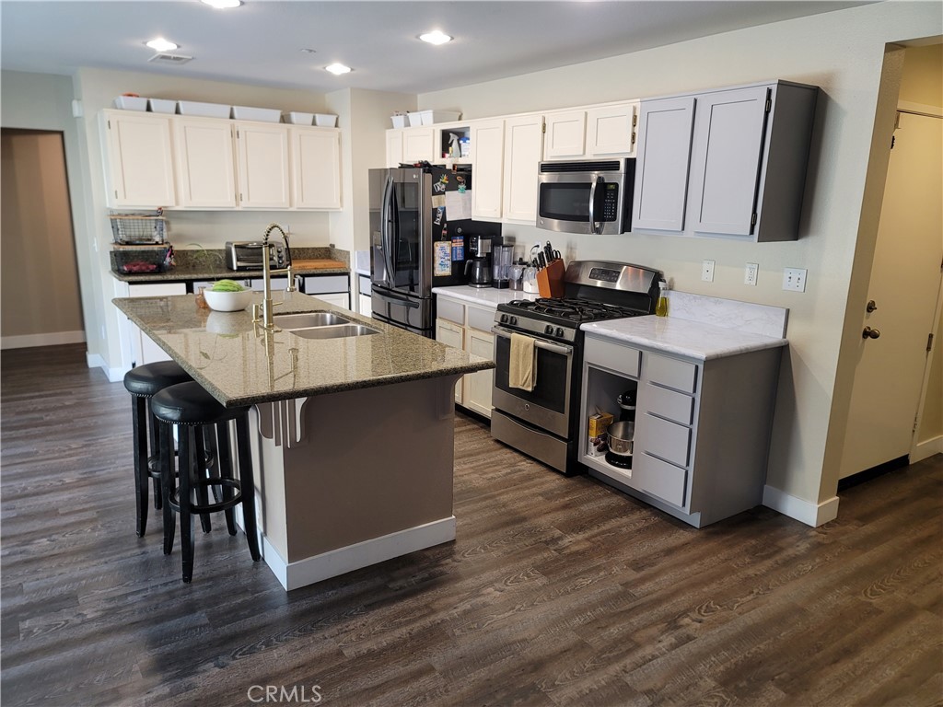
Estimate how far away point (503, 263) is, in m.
5.14
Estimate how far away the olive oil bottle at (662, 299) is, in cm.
407.1
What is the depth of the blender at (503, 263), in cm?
520.7
